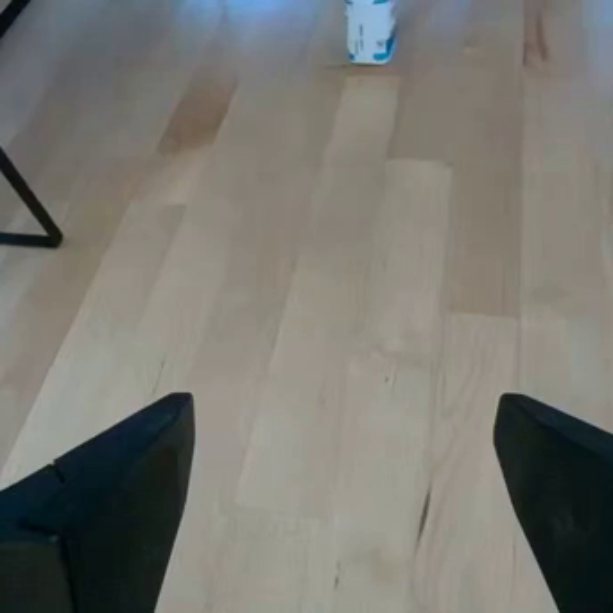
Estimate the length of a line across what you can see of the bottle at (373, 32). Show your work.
Physical size ~ 3.6 cm
Edges: (348, 32), (393, 32)
Size in pixels = 393 - 348 = 45 px
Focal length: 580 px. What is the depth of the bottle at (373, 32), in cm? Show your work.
Depth = focal length * physical size / size in pixels = 580 * 3.6 / 45 = 46.4 cm
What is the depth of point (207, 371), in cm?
35.2
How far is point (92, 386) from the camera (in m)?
0.36
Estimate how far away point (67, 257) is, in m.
0.42
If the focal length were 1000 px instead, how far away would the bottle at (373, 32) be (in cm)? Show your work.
Depth = focal length * physical size / size in pixels = 1000 * 3.6 / 45 = 80.0 cm
